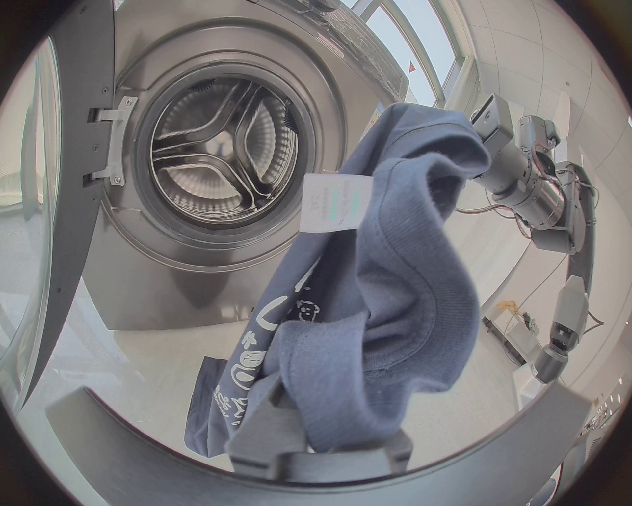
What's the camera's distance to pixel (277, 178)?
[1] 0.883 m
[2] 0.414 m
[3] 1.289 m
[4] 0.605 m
4
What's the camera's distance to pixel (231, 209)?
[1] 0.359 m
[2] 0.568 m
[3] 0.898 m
2
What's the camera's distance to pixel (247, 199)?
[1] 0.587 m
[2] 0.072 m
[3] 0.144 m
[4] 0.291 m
1
